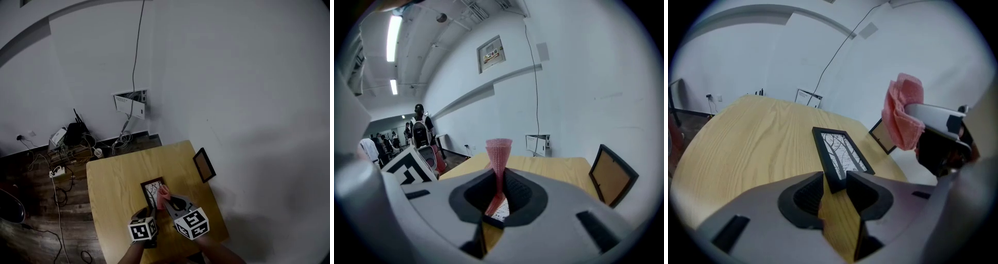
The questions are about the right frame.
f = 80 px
What's the z-distance of the spot at (801, 68) from the camera?
62.5 cm.

what depth is the spot at (818, 141) at
17.3 cm.

The spot at (861, 106) from the cloth located at (902, 119), distance?
45.1 cm.

